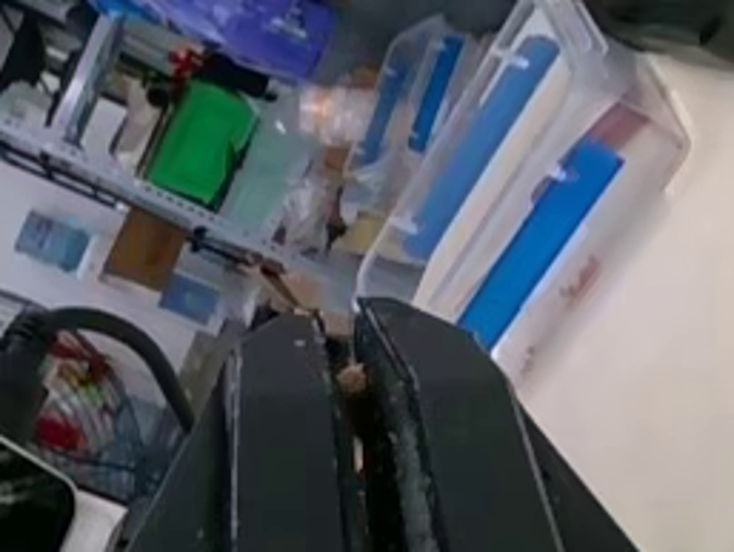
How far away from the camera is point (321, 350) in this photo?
0.082 m

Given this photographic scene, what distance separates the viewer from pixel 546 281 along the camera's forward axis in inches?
21.69

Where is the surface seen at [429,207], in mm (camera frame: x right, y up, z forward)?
(36, 41, 684)

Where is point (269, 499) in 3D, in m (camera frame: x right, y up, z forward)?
(-0.006, -0.013, 0.066)

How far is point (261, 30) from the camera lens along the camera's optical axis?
4.930ft

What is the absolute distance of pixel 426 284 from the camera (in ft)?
2.288

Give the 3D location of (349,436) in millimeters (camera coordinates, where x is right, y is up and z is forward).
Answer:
(-1, -10, 74)

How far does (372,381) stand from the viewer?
8.4cm

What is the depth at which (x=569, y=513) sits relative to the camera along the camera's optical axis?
7.0 centimetres

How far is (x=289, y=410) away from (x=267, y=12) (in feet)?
4.811

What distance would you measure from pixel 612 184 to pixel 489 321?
0.091 metres

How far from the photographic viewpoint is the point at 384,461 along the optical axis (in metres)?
0.078

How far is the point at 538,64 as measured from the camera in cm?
64.3

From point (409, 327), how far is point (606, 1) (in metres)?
0.577

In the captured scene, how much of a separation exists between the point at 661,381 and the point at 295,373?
43.1cm

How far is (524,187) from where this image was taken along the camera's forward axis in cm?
54.0
